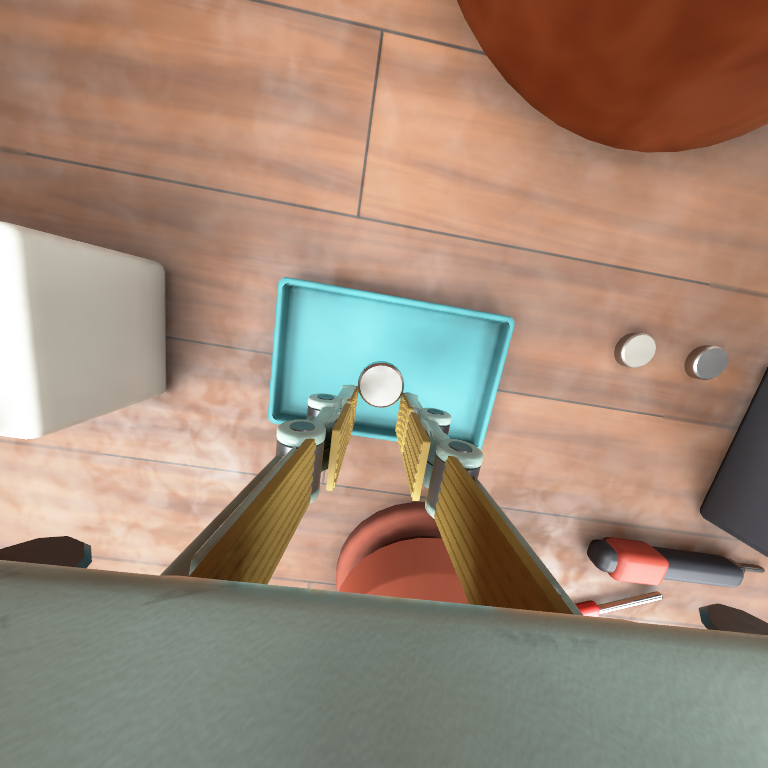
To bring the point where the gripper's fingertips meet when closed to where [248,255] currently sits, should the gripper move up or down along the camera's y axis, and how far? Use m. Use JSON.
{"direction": "up", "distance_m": 0.146}

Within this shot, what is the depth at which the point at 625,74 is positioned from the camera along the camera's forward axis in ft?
0.623

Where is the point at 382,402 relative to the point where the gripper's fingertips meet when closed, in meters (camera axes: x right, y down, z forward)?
(0.004, -0.011, 0.016)

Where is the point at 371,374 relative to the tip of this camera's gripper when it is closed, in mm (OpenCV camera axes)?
(-5, -32, 11)

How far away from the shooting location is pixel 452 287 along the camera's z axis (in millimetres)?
274

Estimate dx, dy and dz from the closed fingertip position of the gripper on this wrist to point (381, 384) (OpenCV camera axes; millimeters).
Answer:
(3, -24, 13)

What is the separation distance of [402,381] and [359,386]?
33mm

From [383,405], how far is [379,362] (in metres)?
0.033

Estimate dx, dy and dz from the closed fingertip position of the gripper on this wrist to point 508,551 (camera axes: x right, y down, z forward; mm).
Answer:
(37, 19, -126)

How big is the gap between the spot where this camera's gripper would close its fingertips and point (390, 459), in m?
0.132

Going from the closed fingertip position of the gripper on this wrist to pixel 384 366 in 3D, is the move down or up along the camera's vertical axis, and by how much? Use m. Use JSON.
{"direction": "up", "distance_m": 0.038}

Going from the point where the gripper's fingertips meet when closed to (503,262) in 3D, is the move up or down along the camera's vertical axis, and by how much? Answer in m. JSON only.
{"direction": "up", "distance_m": 0.143}

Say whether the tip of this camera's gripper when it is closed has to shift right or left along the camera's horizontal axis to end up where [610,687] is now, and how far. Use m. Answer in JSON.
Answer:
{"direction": "right", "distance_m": 0.024}

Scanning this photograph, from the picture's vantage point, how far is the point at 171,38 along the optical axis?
22.6cm

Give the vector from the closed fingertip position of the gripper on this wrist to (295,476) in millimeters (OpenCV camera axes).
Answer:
(-25, 7, -104)

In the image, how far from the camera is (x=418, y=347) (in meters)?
0.281

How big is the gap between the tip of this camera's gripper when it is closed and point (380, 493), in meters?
0.162

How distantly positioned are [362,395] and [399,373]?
0.108 feet

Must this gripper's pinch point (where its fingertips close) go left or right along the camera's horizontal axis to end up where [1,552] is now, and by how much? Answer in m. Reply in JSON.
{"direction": "left", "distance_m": 0.039}

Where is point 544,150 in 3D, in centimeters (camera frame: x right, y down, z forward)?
(14.4, -20.9, 24.9)
